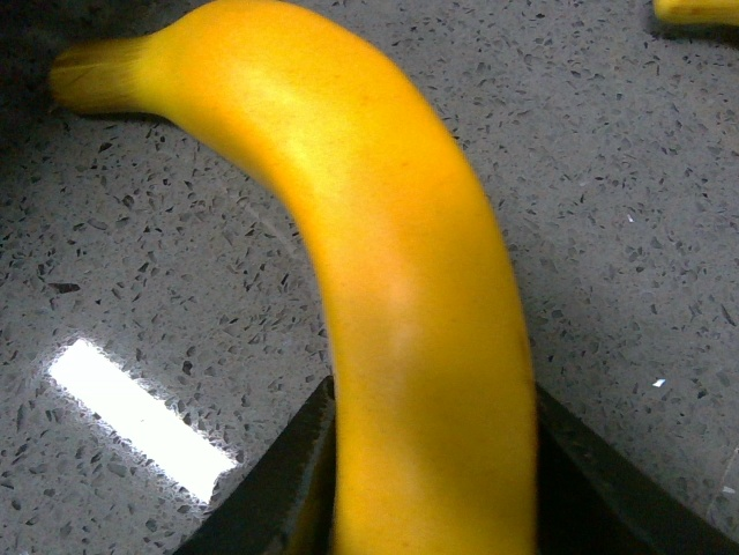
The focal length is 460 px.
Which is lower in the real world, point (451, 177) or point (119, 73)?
point (119, 73)

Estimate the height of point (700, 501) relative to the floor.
0 mm

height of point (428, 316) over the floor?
47 mm

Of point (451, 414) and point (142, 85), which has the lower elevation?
point (142, 85)

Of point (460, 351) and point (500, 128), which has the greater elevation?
point (460, 351)

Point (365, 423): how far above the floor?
39 mm

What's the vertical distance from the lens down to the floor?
113 mm

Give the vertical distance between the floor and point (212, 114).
37 mm

